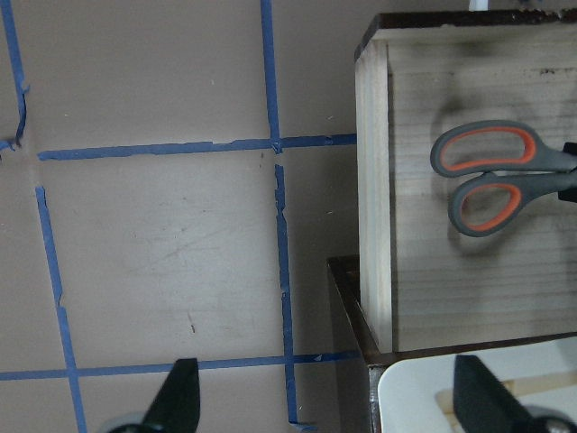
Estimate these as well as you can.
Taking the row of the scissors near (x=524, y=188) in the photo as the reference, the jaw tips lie below it.
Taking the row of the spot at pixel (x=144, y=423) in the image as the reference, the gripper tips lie above it.
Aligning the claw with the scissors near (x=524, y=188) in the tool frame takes 15cm right and 6cm up.
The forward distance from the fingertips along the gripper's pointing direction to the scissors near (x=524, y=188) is 14cm.
